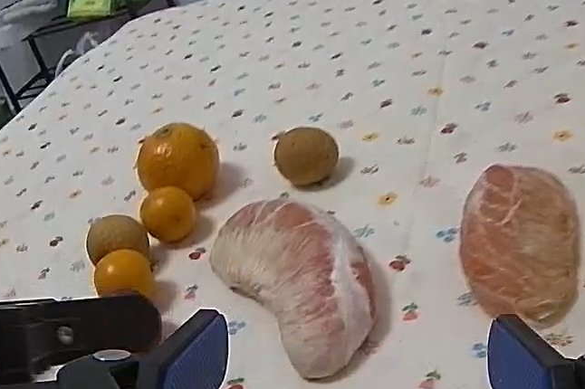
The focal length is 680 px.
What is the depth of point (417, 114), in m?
0.326
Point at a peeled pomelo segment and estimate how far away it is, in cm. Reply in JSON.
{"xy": [281, 253], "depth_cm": 23.5}
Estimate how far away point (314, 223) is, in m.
0.239
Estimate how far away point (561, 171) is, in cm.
26.1
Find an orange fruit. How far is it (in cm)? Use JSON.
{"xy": [176, 156], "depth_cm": 29.5}
